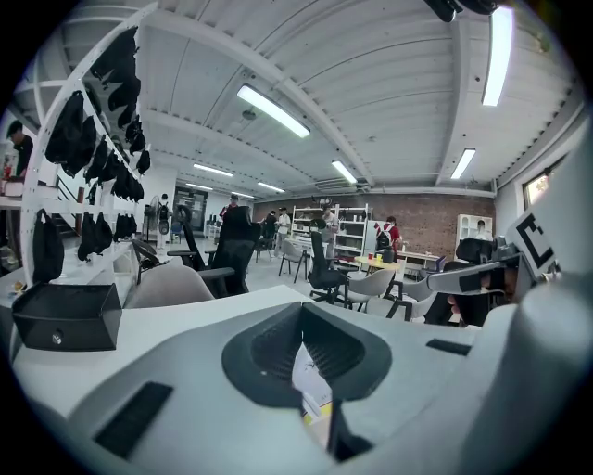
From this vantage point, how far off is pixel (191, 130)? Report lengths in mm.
1913 mm
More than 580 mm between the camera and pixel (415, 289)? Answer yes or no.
Yes
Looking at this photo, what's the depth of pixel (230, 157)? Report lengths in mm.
3305 mm
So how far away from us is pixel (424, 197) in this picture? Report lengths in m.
3.127 m
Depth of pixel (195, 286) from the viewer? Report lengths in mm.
511 mm
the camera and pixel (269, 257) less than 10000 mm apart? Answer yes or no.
Yes
